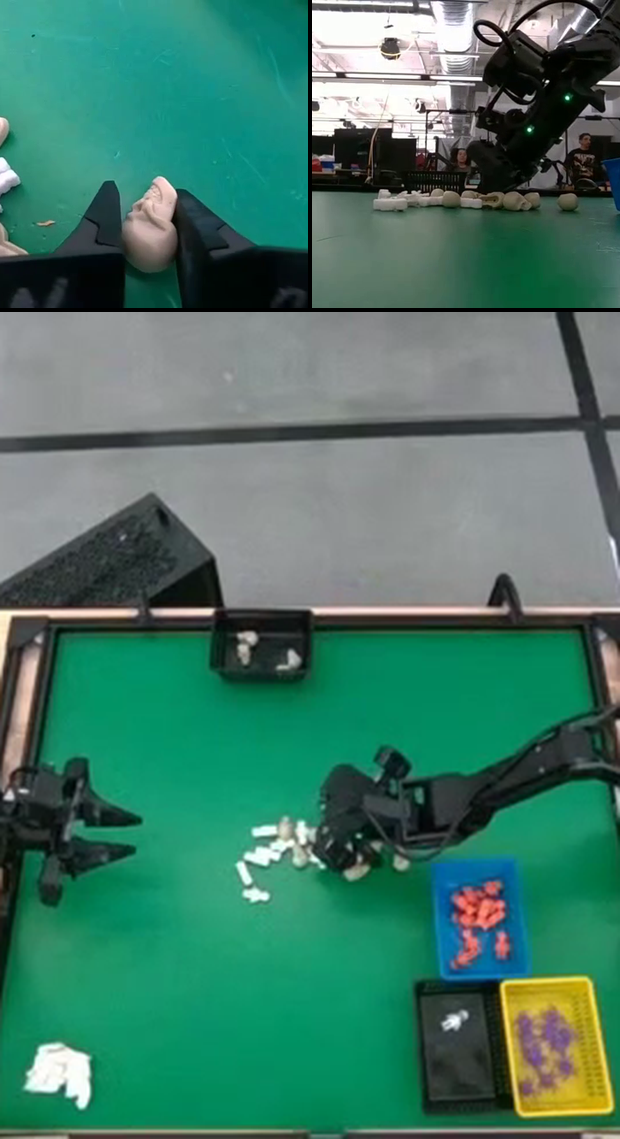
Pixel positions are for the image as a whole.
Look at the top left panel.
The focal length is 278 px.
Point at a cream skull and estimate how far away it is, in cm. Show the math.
Pixel: (146, 230)
Edges: (149, 187), (149, 272)
Size in the image = 272 - 187 = 85 px
True size: about 2.7 cm
Distance from the camera = focal length * true size / size in the image = 278 * 2.7 / 85 = 8.8 cm
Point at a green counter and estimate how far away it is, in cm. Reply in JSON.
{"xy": [256, 102], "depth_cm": 12.5}
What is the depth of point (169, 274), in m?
0.097
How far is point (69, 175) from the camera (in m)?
0.104
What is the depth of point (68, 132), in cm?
11.1
